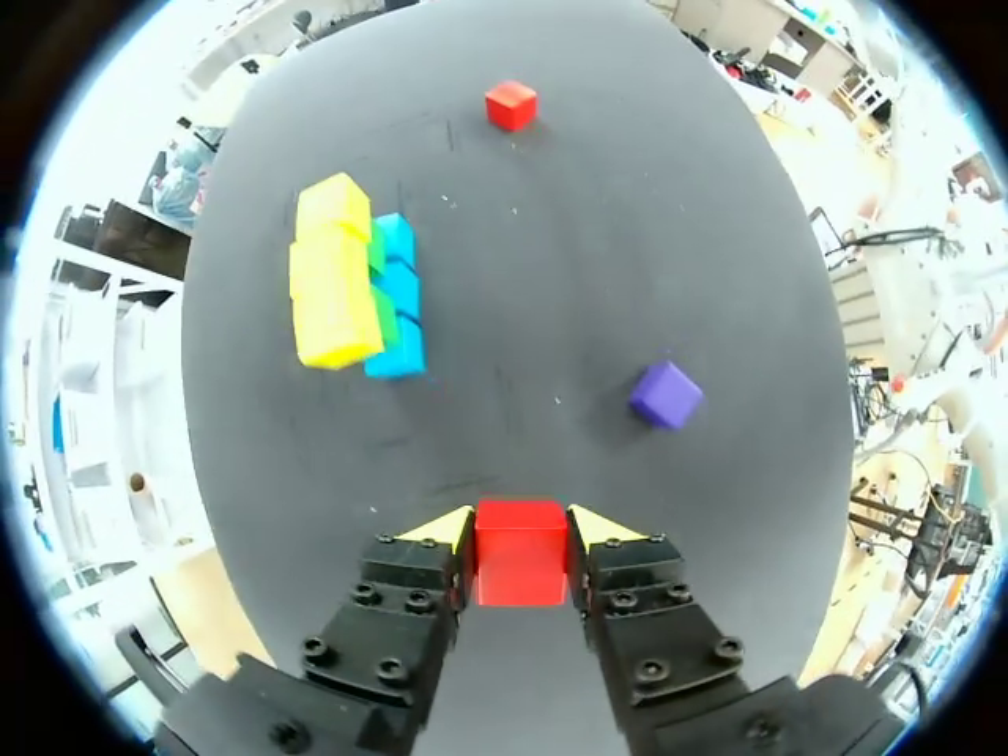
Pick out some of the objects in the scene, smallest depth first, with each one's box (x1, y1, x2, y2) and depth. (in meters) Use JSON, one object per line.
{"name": "yellow cube", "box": [293, 290, 384, 369], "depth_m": 0.123}
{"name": "yellow cube", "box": [290, 228, 370, 299], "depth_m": 0.125}
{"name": "yellow cube", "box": [296, 173, 372, 243], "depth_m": 0.125}
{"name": "green cube", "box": [367, 220, 386, 276], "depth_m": 0.167}
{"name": "green cube", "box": [372, 285, 398, 351], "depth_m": 0.169}
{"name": "purple cube", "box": [630, 361, 702, 430], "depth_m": 0.178}
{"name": "blue cube", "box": [375, 213, 416, 269], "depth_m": 0.184}
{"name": "blue cube", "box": [372, 260, 421, 323], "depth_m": 0.185}
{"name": "blue cube", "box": [364, 317, 425, 380], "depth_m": 0.186}

